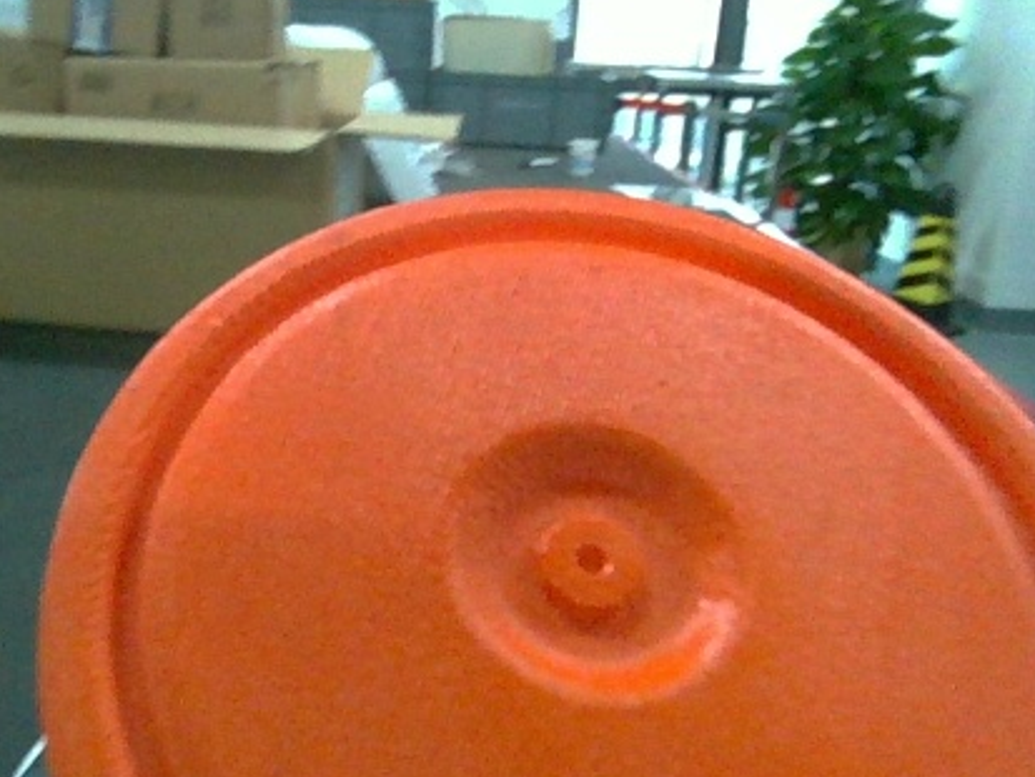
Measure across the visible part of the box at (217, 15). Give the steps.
True size ≈ 13.1 cm
Edge pixels: (169, 15), (284, 15)
Size in the image = 284 - 169 = 115 px
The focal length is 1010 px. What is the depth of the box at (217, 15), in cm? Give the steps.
Distance from the camera = focal length * true size / size in the image = 1010 * 13.1 / 115 = 115.1 cm
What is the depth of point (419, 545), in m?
0.071
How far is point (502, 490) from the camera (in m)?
0.072
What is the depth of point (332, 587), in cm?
7.0
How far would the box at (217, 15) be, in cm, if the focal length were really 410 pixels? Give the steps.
Distance from the camera = focal length * true size / size in the image = 410 * 13.1 / 115 = 46.7 cm
